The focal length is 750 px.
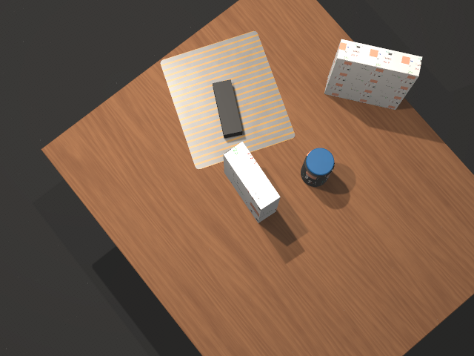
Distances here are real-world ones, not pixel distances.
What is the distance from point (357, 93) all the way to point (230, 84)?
35.8 cm

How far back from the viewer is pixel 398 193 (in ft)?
6.943

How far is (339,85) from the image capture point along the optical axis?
2.085 metres

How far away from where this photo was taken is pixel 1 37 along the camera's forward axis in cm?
296.6

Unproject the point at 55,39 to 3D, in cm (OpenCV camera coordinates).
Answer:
(-71.6, -54.4, 296.5)

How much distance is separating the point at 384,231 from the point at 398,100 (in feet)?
1.195

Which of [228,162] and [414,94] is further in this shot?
[414,94]

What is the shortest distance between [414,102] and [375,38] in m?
0.297

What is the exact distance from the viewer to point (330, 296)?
6.742 feet

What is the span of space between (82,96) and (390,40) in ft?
4.026

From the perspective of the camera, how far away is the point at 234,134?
2.131m

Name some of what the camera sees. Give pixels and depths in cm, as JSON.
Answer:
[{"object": "jar", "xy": [317, 167], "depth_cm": 198.1}]

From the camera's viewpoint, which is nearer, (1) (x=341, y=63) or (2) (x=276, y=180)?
(1) (x=341, y=63)

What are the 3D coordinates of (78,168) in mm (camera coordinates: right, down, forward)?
(-447, -26, 2128)

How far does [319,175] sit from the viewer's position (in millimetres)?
1983

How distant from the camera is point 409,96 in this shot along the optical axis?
2.921 m

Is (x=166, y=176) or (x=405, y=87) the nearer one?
(x=405, y=87)

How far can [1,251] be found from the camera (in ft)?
9.143
